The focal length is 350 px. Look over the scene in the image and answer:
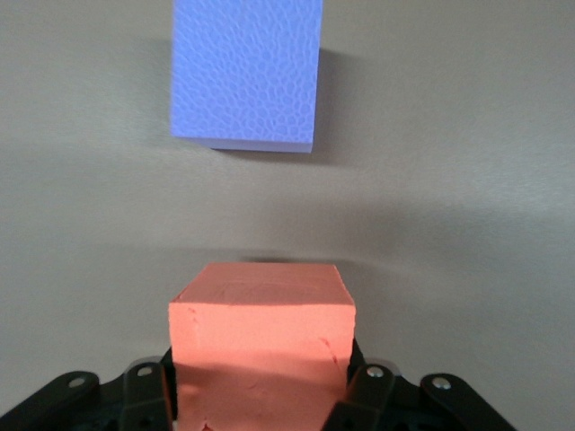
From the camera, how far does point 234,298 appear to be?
0.392 ft

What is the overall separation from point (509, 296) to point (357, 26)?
181 mm

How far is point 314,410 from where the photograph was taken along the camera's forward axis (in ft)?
0.396

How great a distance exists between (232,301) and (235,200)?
0.099 m

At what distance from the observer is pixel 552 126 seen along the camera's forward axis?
0.640 ft

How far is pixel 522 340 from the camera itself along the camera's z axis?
0.210 metres

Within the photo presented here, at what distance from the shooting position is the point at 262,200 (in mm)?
206

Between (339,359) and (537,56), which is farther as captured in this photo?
(537,56)

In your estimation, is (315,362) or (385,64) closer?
(315,362)

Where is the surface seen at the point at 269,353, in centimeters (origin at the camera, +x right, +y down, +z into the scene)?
(-0.7, 4.5, 11.6)

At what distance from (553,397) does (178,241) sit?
249mm

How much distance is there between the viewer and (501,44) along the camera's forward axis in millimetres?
191

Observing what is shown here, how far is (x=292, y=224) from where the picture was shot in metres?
0.207

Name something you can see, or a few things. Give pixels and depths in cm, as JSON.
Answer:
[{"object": "orange block", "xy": [261, 347], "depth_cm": 11.5}, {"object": "purple-blue cube", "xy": [246, 73], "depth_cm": 14.2}]

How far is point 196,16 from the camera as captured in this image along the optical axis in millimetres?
140

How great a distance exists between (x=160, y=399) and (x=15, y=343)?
0.193m

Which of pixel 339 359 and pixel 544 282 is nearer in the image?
pixel 339 359

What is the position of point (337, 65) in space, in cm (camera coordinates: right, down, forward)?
(2.7, -8.7, 19.6)
